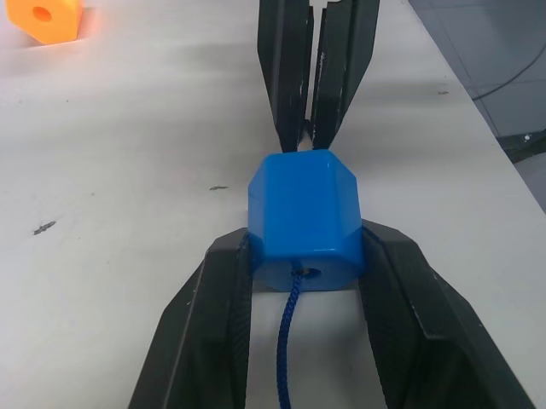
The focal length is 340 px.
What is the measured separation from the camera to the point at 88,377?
89 mm

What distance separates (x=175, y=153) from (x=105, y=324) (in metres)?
0.064

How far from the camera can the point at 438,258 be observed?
0.101 meters

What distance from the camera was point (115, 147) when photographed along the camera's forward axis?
0.132m

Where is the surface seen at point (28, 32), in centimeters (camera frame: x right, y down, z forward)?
(-12.2, -8.5, 16.5)

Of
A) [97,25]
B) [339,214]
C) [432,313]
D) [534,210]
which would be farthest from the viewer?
[97,25]

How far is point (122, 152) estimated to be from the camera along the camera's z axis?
130mm

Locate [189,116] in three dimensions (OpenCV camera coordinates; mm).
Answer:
(-34, -36, 137)

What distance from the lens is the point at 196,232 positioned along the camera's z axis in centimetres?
10.9

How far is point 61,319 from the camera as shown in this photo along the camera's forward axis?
9.8 centimetres

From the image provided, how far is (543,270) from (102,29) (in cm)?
22.1

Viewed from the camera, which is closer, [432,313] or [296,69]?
[432,313]

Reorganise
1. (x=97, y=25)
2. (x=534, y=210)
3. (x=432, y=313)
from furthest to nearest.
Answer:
1. (x=97, y=25)
2. (x=534, y=210)
3. (x=432, y=313)

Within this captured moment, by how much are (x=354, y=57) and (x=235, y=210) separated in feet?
0.197

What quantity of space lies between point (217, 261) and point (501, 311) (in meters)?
0.080

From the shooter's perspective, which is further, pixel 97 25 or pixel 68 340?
pixel 97 25

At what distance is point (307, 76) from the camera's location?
10.2cm

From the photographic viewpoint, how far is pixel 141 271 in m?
0.104

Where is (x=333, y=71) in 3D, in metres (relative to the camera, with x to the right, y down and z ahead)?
(0.018, -0.039, 0.100)

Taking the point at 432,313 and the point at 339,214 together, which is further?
the point at 339,214

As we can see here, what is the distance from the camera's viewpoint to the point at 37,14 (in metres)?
0.161

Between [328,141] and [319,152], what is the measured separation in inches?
0.79
